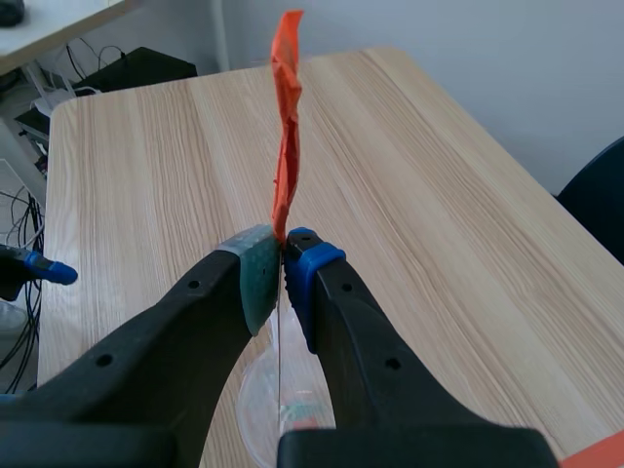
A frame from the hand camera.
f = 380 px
(1) Please determine whether pixel column 225, row 115 is closer to the camera than pixel column 10, row 151. Yes or no?
Solution: Yes.
(2) please estimate depth for pixel column 504, row 327
In cm, please. Roughly is fine.
Solution: 37cm.
(3) Of the two, pixel column 45, row 37 and pixel column 177, row 166, which is closest to the camera?
Solution: Pixel column 177, row 166.
